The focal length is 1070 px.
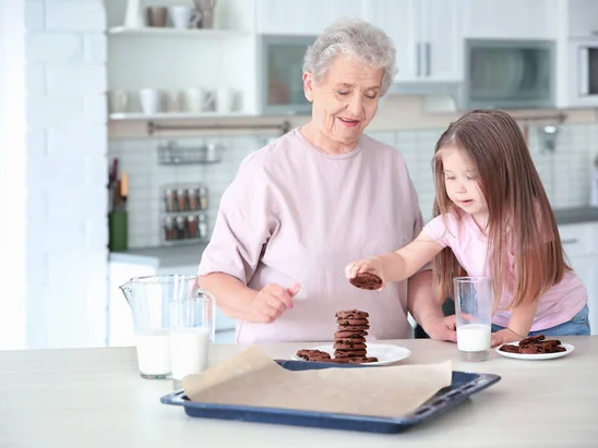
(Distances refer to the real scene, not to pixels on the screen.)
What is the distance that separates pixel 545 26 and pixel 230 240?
3.48m

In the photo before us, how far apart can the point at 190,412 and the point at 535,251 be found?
36.6 inches

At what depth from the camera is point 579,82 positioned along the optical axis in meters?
5.61

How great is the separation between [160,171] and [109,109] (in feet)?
1.40

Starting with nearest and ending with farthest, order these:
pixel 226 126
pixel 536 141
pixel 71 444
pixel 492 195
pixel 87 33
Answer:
pixel 71 444
pixel 492 195
pixel 87 33
pixel 226 126
pixel 536 141

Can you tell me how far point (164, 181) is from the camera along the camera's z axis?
4.75 meters

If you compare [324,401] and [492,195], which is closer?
[324,401]

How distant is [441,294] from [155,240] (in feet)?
8.04

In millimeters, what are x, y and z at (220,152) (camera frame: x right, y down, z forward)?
(-355, -328, 4878)

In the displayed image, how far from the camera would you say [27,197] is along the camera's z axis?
13.2ft

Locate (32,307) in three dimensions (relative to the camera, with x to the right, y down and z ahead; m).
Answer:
(-1.01, 0.32, 4.07)

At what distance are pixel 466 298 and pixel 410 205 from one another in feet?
2.20

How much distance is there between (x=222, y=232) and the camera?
253 centimetres

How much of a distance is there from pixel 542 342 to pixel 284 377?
58 centimetres

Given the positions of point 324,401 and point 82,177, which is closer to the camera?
point 324,401

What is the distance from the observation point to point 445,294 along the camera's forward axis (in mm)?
2474

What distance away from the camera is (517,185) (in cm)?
233

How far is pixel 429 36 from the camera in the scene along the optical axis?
5.12 metres

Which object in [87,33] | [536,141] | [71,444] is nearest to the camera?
[71,444]

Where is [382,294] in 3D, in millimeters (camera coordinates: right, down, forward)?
(198, 168, 2541)

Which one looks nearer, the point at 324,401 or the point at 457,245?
the point at 324,401

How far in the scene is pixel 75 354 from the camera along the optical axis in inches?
86.2

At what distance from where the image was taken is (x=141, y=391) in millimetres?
1844
